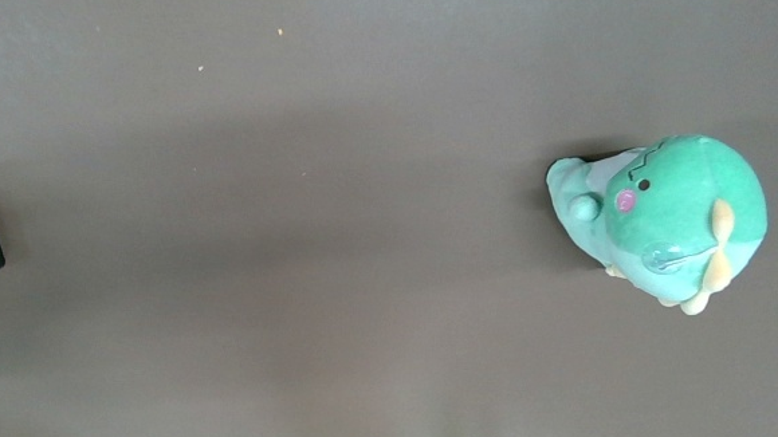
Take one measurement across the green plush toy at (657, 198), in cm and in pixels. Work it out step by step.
True size ≈ 13.1 cm
Endpoints: (612, 157), (738, 272)
Size in the image = √((738 − 612)² + (272 − 157)²) = 171 px
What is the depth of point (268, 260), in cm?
56.0
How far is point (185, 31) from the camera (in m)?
0.470
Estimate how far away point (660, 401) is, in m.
0.618
